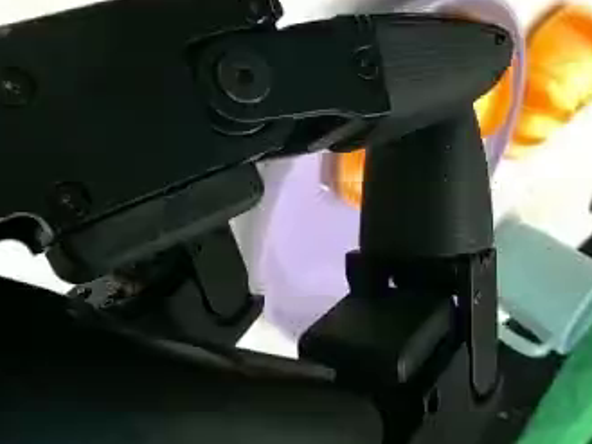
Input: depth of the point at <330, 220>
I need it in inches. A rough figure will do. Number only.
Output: 14
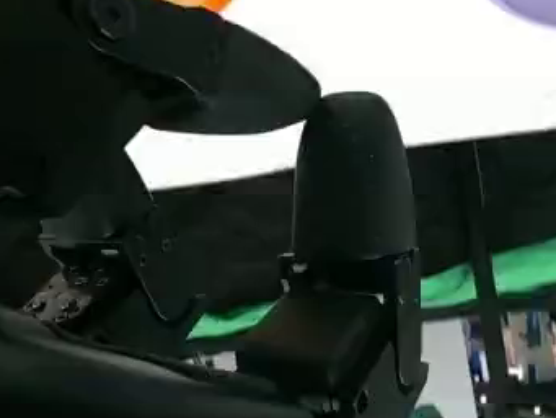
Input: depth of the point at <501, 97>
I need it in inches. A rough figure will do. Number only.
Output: 15
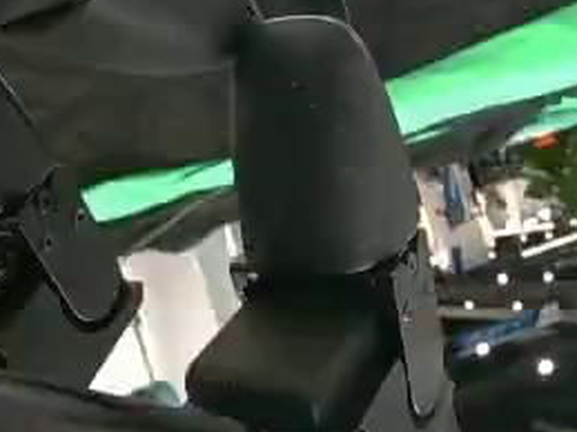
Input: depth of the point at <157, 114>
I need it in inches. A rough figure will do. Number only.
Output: 29
